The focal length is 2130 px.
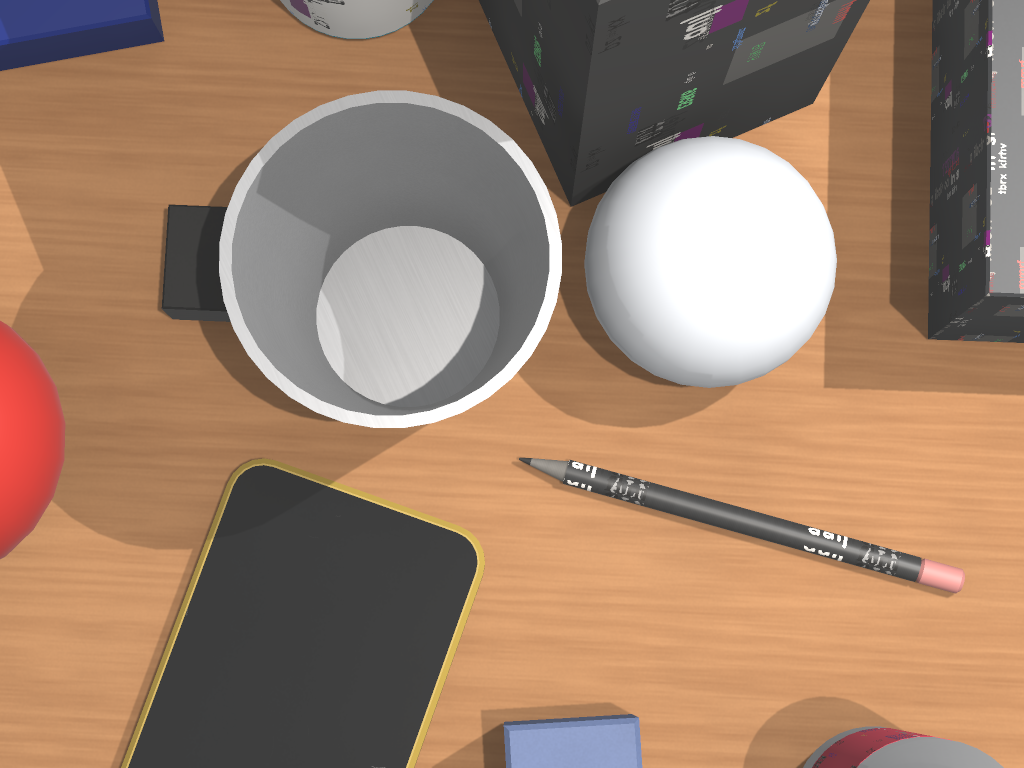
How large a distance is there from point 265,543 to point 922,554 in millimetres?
181

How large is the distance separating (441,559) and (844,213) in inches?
5.91

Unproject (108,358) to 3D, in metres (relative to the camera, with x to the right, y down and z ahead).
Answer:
(-0.113, -0.007, 0.597)

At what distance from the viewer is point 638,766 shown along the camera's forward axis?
54.9cm

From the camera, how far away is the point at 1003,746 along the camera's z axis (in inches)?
22.99

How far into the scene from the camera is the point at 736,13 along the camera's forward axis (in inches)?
18.40

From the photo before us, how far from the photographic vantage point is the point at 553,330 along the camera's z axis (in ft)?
1.963

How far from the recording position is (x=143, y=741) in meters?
0.576

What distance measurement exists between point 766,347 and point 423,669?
0.422ft

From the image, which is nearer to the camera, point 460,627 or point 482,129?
point 482,129

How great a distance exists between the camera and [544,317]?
0.505m

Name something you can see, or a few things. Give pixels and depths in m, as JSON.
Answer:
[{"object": "ball", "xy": [710, 261], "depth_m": 0.534}]

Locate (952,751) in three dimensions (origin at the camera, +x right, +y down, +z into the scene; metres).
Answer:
(0.102, 0.085, 0.492)

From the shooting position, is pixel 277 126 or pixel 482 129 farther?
pixel 277 126

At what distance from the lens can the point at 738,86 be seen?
0.541 meters

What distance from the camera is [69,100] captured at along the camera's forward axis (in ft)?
1.990

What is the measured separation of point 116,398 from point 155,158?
0.227 ft
